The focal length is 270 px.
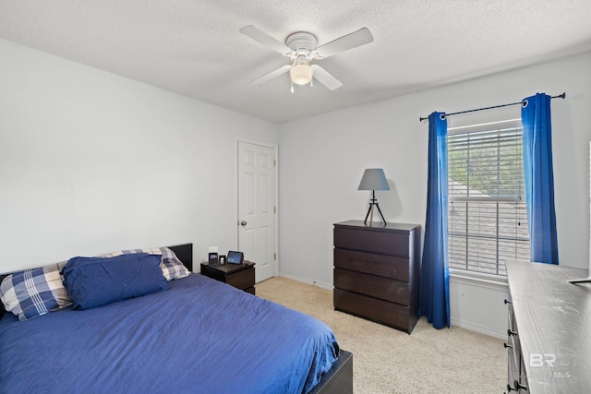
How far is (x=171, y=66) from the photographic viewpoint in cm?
236

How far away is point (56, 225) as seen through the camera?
218 cm

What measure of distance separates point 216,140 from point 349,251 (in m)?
2.11

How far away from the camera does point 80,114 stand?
2.31m

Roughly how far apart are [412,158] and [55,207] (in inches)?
133

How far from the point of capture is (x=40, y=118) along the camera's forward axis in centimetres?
210

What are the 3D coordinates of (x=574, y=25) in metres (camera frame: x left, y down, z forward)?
(-1.83, -1.12, 1.76)

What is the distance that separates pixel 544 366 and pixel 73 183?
3.04 m

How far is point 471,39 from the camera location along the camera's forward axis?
6.31ft

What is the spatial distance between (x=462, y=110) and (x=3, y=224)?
3979mm

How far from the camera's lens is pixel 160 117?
112 inches

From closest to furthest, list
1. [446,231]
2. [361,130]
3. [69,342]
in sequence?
1. [69,342]
2. [446,231]
3. [361,130]

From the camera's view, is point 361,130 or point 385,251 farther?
point 361,130

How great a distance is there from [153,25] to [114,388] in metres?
2.03

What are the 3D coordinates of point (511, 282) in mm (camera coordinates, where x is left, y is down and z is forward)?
(-1135, 452, 1418)

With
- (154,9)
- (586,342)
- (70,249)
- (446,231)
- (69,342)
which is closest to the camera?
(586,342)

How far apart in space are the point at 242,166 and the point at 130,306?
2.27 m

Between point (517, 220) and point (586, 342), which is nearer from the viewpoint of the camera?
point (586, 342)

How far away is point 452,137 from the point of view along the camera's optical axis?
2.76 m

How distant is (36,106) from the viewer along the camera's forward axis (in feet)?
6.84

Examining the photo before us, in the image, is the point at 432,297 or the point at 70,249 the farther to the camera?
the point at 432,297

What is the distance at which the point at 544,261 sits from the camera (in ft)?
7.10

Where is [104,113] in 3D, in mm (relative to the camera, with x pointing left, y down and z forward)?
(1734, -756, 2449)
